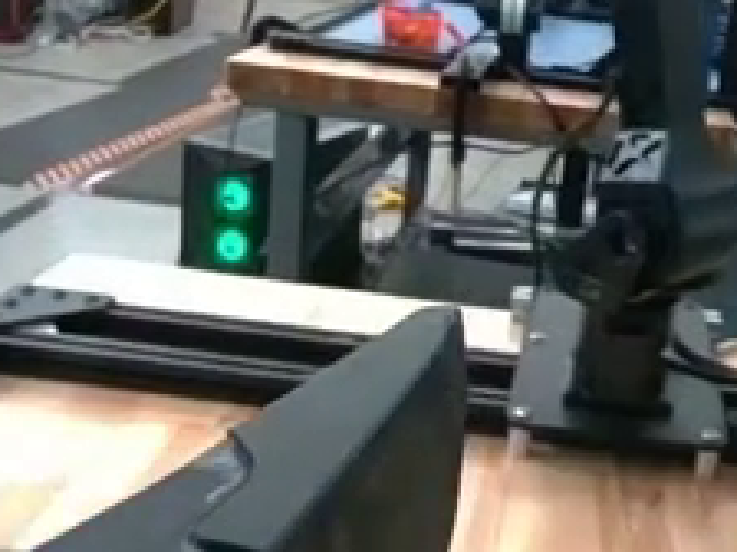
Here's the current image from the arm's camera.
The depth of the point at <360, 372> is 9.2 centimeters.
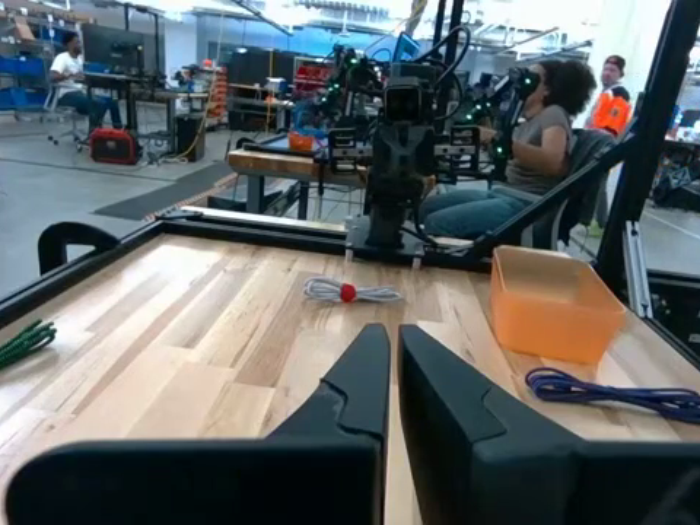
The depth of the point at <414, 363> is 8.4 centimeters.
